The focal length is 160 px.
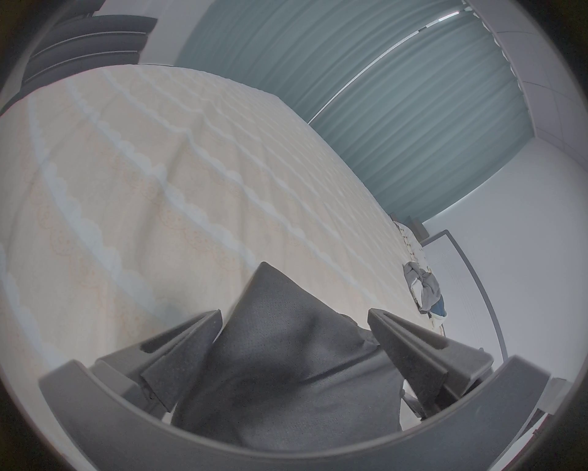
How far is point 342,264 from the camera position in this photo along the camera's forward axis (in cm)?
26.1

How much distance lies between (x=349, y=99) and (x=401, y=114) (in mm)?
482

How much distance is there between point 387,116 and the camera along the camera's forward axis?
105.6 centimetres

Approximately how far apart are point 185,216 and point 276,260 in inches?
3.82

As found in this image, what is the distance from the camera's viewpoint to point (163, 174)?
0.379 feet

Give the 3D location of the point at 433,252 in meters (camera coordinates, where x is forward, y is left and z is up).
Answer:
(1.270, -1.405, -0.168)

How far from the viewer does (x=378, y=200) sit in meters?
1.591

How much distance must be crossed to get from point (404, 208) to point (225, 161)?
77.53 inches

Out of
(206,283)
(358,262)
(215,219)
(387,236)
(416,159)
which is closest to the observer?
(206,283)

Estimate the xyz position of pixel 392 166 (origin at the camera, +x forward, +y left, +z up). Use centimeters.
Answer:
(133.0, -97.1, 68.5)

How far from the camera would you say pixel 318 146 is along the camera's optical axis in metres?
0.706

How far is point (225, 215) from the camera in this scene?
147mm

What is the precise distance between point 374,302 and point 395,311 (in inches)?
5.32

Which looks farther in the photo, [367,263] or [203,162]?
[367,263]

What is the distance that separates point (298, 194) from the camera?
276 millimetres

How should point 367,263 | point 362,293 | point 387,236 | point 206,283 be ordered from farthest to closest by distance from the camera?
1. point 387,236
2. point 367,263
3. point 362,293
4. point 206,283

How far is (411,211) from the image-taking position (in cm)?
159.7

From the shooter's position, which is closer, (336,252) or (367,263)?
(336,252)

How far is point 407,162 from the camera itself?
1.268 metres

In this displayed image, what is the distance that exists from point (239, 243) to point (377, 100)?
5.339ft

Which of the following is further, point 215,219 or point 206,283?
point 215,219

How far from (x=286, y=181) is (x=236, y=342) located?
0.248m

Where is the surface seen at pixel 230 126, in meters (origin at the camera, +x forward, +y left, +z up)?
(0.244, 0.116, 0.199)
